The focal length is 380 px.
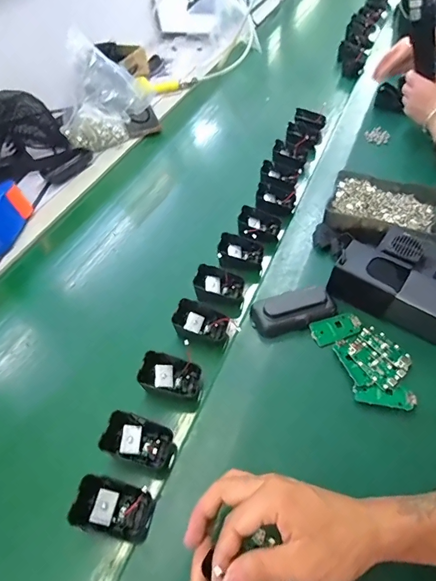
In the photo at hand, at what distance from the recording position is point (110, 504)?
0.361m

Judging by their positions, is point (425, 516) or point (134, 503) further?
point (134, 503)

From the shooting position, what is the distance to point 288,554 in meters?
0.266

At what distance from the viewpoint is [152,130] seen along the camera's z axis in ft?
2.821

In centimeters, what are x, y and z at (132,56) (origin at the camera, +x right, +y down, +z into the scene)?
(-22.9, -62.3, 100.7)

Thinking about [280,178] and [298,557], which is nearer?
[298,557]

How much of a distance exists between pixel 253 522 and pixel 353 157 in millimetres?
686

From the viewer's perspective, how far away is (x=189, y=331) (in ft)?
1.578

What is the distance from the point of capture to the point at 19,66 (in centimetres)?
103.4

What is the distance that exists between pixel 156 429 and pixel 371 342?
0.892 feet

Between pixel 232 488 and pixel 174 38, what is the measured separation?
1370 mm

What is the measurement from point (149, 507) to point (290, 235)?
426 millimetres

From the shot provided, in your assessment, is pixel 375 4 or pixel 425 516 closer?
pixel 425 516

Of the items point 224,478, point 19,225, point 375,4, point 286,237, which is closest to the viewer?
point 224,478

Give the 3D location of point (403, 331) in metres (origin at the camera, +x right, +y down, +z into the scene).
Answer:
(0.235, 0.052, 0.478)

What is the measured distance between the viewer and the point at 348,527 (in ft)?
0.891

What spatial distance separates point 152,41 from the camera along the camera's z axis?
1.249 metres

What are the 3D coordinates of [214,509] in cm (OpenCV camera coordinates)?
(-0.3, 17.4, 30.1)

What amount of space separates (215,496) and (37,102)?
81.0 cm

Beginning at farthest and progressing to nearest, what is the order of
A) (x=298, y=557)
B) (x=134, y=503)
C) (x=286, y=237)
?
1. (x=286, y=237)
2. (x=134, y=503)
3. (x=298, y=557)

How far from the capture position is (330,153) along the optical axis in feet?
2.422

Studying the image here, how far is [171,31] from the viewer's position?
4.277ft

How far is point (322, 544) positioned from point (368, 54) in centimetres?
127.6
